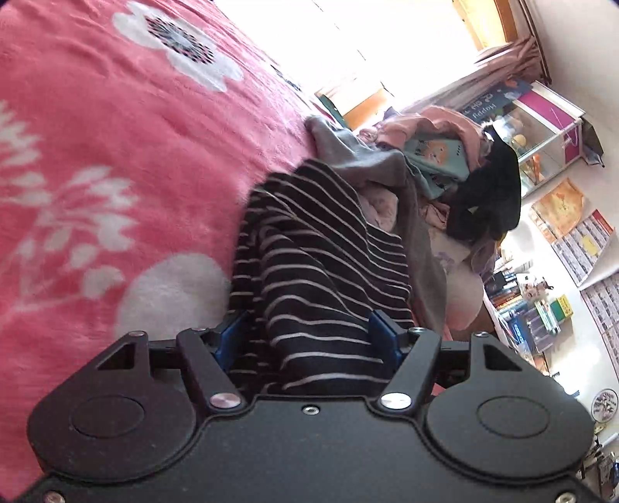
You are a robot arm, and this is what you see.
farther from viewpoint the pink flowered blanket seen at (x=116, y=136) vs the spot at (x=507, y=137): the spot at (x=507, y=137)
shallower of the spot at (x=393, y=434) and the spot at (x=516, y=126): the spot at (x=393, y=434)
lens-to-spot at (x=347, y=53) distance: 2.77 m
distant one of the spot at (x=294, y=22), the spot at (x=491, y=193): the spot at (x=294, y=22)
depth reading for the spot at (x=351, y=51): 2.75 m
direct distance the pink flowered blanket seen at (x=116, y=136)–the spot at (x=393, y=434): 0.19 m
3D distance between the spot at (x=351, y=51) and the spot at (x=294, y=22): 0.75 m
